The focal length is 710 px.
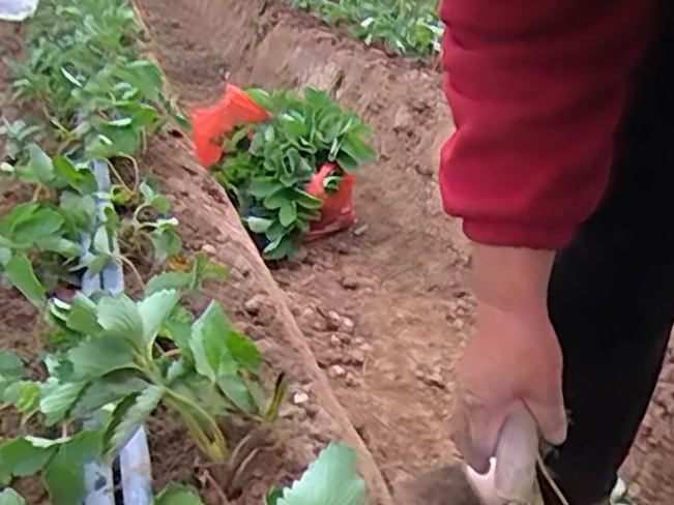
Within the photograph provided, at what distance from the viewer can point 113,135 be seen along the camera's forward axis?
1.048 m

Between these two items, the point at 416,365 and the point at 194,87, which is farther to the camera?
the point at 194,87

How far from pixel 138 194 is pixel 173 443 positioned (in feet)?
1.688

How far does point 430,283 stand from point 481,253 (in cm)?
70.1

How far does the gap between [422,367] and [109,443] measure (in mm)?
632

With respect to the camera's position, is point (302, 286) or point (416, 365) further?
point (302, 286)

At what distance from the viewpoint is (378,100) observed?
159.0 cm

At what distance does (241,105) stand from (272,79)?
931 mm

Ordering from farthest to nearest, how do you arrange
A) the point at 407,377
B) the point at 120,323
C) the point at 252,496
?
the point at 407,377 > the point at 252,496 > the point at 120,323

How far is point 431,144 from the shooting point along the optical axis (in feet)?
4.567

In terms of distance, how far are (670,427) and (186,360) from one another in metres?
0.588

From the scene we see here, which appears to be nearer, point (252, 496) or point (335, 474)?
point (335, 474)

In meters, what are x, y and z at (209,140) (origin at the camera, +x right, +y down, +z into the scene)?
(-0.239, -0.210, 1.326)

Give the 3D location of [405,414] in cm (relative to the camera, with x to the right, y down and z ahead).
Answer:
(8.8, 21.0, 91.6)

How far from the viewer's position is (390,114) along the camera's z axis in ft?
5.030

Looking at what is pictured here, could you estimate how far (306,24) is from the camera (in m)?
2.209

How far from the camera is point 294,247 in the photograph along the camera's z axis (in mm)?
1238

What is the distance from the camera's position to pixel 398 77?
1.605 meters

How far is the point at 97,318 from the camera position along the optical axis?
41.4 cm

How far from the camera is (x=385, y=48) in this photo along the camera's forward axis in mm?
1756

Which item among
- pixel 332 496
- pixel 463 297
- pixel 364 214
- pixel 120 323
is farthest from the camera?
pixel 364 214

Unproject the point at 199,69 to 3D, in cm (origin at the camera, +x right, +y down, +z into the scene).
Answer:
(-51.3, -68.1, 263.6)

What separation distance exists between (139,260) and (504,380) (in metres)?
0.542
